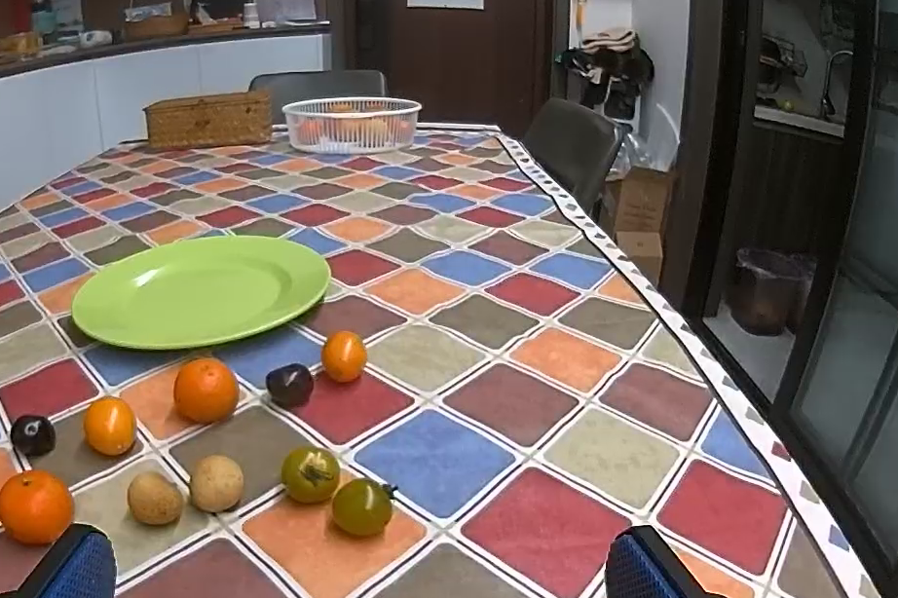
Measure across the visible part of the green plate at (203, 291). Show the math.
Actual span ≈ 22.2 cm
Opposite edges: (71, 310), (329, 273)
Apparent span = sqrt((329 - 71)^2 + (310 - 273)^2) = 261 px
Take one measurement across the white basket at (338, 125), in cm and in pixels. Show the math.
Actual span ≈ 23.9 cm
Opposite edges: (286, 125), (416, 125)
Apparent span = 416 - 286 = 130 px
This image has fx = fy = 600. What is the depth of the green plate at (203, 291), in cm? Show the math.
Depth = focal length * actual span / apparent span = 600 * 22.2 / 261 = 51.0 cm
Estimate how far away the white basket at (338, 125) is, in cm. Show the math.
Depth = focal length * actual span / apparent span = 600 * 23.9 / 130 = 110.3 cm
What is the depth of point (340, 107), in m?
1.16
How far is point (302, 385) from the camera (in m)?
0.37
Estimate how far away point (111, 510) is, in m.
0.29
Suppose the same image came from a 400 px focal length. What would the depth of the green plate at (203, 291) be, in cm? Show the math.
Depth = focal length * actual span / apparent span = 400 * 22.2 / 261 = 34.0 cm
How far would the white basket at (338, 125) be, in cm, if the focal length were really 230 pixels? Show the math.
Depth = focal length * actual span / apparent span = 230 * 23.9 / 130 = 42.3 cm
